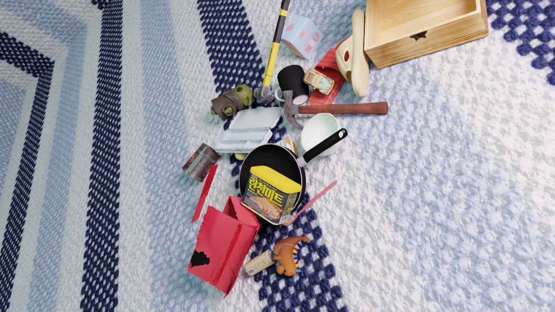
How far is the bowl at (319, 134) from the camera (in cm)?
104.9
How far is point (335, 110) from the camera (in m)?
1.06
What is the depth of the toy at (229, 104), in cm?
133.8
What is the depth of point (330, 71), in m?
1.11
